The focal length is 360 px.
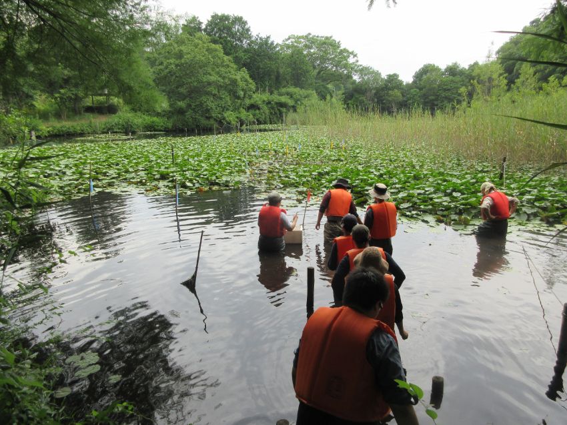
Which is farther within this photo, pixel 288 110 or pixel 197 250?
pixel 288 110

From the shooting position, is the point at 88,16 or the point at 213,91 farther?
the point at 213,91

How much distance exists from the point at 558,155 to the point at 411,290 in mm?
10142

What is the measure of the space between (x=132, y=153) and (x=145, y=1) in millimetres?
15224

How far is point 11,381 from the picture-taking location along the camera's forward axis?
1.71 metres

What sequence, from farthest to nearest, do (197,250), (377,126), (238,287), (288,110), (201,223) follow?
1. (288,110)
2. (377,126)
3. (201,223)
4. (197,250)
5. (238,287)

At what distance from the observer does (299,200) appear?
433 inches

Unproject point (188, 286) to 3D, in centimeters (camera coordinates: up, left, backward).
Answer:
(-117, 151, -566)

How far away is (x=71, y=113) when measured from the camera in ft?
150

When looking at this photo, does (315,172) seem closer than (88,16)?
No

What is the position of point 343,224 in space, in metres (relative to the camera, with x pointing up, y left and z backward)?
(-0.15, -0.74, -4.35)

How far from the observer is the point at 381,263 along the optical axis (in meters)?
3.03

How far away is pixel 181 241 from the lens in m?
7.76

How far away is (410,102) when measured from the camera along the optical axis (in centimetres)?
5897

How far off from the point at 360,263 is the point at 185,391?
2.12 meters

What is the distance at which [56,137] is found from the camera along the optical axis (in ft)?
129

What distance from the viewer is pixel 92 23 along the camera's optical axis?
465cm

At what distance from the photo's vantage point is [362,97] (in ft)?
222

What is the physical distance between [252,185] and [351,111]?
49.2 ft

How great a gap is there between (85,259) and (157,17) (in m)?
4.49

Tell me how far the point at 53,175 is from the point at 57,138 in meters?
29.0

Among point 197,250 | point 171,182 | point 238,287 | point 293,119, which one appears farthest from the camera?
point 293,119

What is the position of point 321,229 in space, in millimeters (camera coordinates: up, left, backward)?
(-399, -902, -8531)
